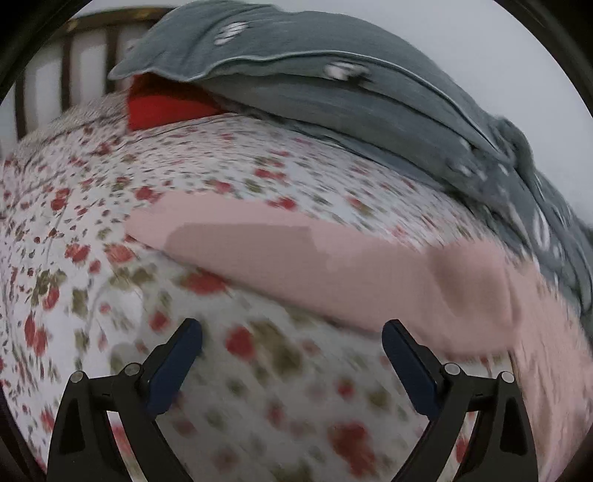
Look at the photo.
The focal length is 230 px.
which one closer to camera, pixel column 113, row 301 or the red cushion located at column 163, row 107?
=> Pixel column 113, row 301 is nearer.
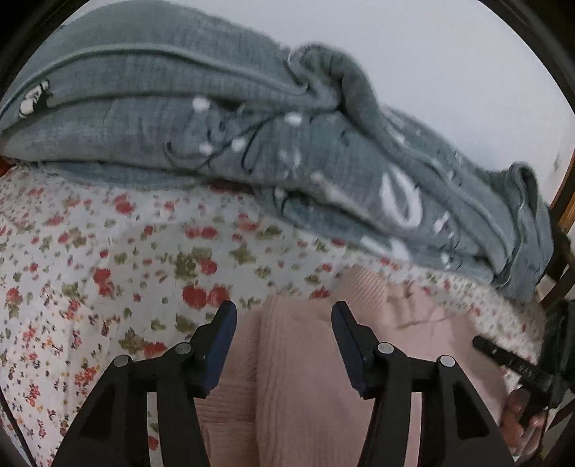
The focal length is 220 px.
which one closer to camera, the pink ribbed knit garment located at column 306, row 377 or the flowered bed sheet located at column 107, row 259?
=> The pink ribbed knit garment is nearer.
